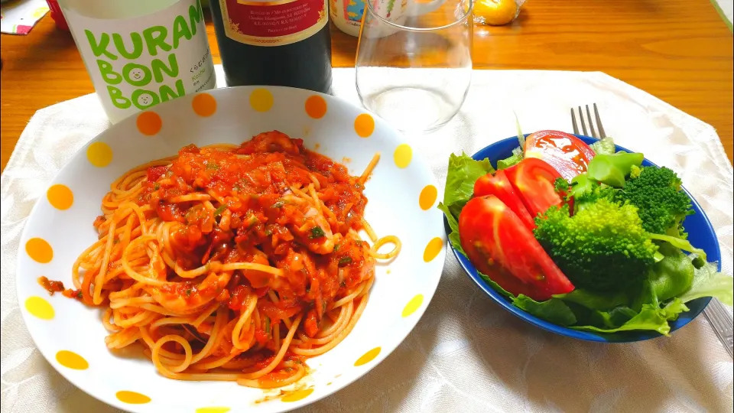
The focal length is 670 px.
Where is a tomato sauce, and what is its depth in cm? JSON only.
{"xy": [264, 223], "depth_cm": 35.1}
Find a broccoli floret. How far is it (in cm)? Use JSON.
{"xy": [597, 245], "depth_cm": 30.6}
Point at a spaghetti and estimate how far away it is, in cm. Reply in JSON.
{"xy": [232, 260], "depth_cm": 34.3}
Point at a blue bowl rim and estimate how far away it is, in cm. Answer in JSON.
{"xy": [563, 329], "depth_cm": 31.4}
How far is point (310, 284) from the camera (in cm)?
34.6
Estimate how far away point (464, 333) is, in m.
0.354
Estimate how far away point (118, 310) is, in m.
0.342
